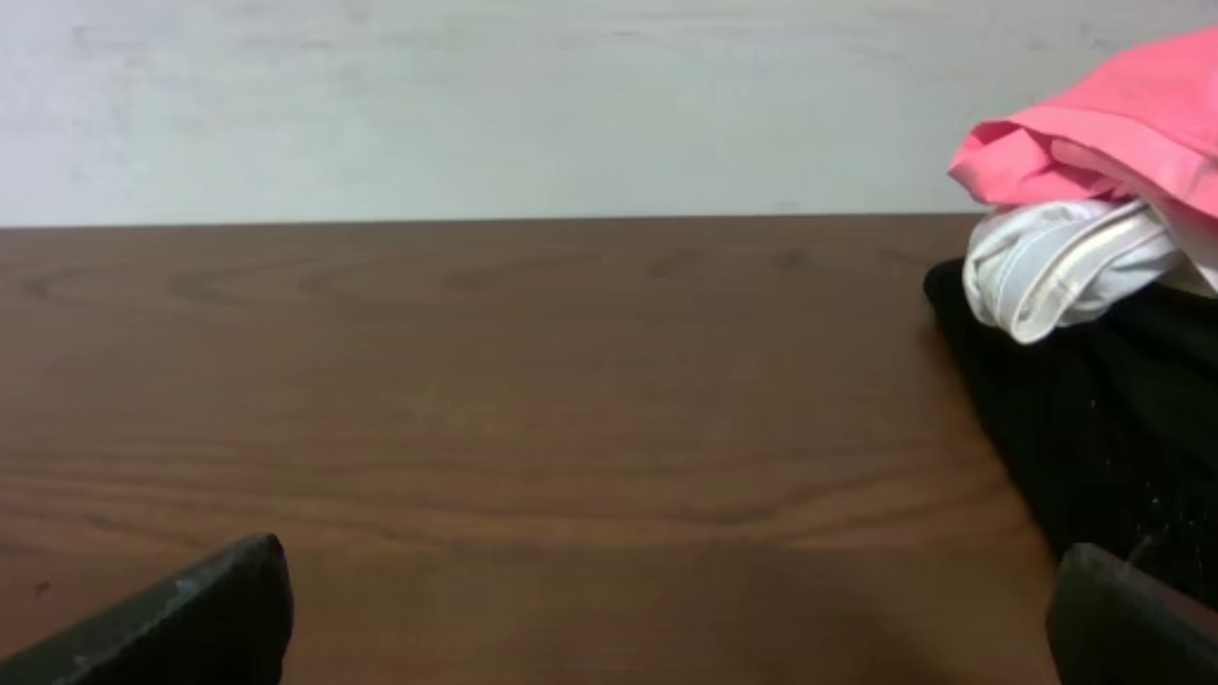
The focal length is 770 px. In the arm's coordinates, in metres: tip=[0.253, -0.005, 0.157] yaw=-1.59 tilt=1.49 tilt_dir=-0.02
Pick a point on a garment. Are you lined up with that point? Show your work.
Garment: pixel (1212, 451)
Where the gripper would land, going straight down: below the image
Gap right in the image: about 0.184 m
Gap up in the image: about 0.148 m
Image right, in the arm's axes = (cos(yaw), sin(yaw)) = (cos(-1.59), sin(-1.59)) = (-0.019, -1.000)
Image up, in the arm's axes = (-sin(yaw), cos(yaw)) = (1.000, -0.019)
Move = gap right * image right + gap up * image up = 0.184 * (-0.019, -1.000) + 0.148 * (1.000, -0.019) = (0.145, -0.187) m
New position = tip + move = (0.253, -0.005) + (0.145, -0.187) = (0.398, -0.192) m
Distance to move = sqrt(0.145^2 + (-0.187)^2) = 0.237 m
Lined up (within 0.02 m)? 0.237 >= 0.02, so no
